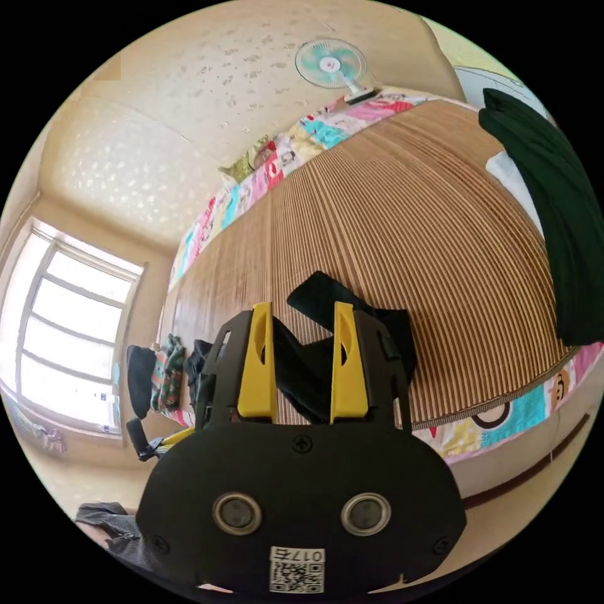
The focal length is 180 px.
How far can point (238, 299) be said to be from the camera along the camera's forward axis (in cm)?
55.6

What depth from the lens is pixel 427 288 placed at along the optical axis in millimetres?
242

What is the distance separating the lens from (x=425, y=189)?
0.880 ft

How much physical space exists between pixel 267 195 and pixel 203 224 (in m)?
0.88

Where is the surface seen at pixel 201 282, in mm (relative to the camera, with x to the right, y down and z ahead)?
(-529, -134, 824)

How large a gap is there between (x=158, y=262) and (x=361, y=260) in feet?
8.05

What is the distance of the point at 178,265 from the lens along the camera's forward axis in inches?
54.35

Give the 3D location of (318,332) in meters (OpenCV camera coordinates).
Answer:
(0.028, 0.046, 0.339)

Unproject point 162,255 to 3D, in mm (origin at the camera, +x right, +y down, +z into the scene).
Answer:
(-1818, -678, 1785)

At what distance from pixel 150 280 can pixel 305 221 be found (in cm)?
219.9

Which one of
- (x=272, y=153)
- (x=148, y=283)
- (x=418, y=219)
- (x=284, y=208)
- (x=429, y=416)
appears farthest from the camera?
(x=148, y=283)

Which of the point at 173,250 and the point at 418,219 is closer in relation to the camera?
the point at 418,219

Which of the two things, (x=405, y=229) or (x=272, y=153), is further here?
(x=272, y=153)

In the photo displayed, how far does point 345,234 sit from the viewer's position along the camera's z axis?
14.54 inches

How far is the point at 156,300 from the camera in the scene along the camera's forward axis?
1655 millimetres

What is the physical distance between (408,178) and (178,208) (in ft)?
6.64

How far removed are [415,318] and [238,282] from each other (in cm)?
53.8

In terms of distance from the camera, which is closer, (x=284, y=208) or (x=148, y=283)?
(x=284, y=208)

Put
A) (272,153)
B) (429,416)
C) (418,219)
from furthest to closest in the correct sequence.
(272,153) > (418,219) > (429,416)

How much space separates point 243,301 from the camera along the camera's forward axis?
53.3 cm

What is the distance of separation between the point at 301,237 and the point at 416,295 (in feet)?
1.07

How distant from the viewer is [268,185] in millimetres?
736

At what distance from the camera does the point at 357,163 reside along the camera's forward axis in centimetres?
41.5
